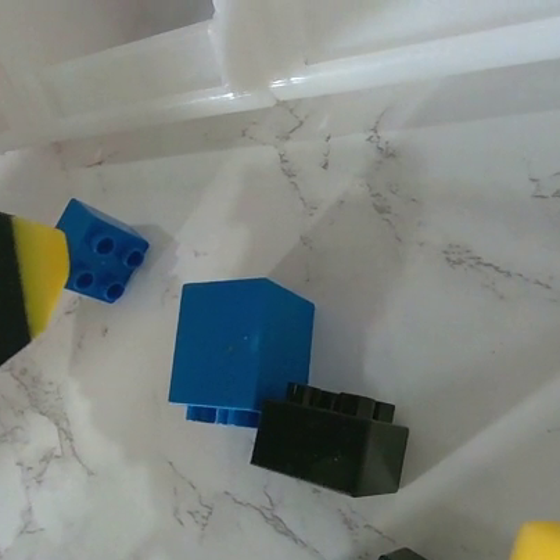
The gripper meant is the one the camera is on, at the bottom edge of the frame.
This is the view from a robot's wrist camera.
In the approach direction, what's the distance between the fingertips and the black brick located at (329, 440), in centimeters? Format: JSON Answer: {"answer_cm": 4}
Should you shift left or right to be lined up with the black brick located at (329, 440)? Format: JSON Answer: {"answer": "right"}
